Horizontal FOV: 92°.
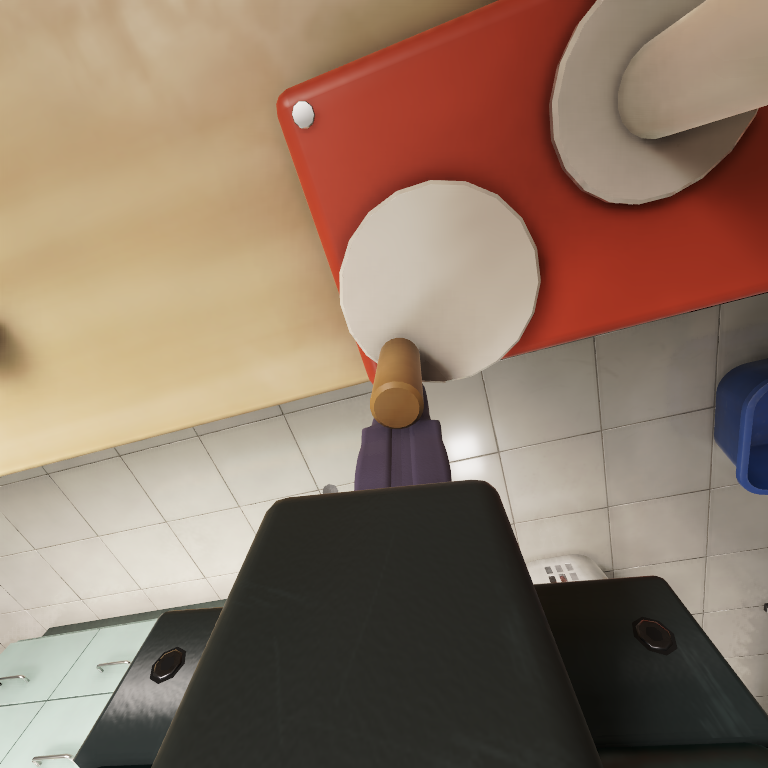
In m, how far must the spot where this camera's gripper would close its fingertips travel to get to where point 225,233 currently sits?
0.126

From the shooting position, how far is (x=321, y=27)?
0.511ft

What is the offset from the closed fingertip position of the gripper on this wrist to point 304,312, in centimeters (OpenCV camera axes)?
(-5.2, -4.7, 3.8)

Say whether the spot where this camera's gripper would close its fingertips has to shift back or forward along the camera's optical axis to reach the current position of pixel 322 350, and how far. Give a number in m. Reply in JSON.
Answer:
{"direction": "forward", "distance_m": 0.047}

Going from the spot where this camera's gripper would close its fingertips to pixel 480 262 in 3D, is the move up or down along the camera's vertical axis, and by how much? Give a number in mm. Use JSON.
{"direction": "up", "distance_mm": 56}

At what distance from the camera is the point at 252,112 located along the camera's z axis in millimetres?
169

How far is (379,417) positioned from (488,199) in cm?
9.2

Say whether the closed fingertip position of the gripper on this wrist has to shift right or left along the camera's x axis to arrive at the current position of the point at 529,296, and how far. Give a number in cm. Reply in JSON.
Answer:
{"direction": "right", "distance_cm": 5.2}

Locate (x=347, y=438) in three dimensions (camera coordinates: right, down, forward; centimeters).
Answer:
(-11.5, 17.1, 116.6)

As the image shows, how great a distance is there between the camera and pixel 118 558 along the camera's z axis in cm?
145.9

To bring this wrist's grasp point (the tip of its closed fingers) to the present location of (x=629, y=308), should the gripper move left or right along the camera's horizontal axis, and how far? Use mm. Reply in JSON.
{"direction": "right", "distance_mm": 102}

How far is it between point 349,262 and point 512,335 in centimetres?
7.6

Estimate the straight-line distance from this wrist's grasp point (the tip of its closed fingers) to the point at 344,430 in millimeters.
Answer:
1004

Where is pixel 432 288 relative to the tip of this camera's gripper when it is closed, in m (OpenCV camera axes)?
(0.012, -0.047, -0.014)

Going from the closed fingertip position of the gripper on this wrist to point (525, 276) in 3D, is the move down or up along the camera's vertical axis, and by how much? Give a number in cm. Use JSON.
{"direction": "up", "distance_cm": 5.0}

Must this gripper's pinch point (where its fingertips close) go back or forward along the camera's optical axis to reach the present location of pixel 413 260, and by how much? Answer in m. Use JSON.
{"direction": "back", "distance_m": 0.018}

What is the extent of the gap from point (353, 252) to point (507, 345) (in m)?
0.077

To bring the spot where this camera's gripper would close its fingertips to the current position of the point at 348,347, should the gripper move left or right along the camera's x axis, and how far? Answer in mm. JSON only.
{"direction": "left", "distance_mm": 29}

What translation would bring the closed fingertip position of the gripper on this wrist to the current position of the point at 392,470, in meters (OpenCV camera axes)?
(-0.006, 0.018, -0.062)

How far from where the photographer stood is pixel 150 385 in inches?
9.12
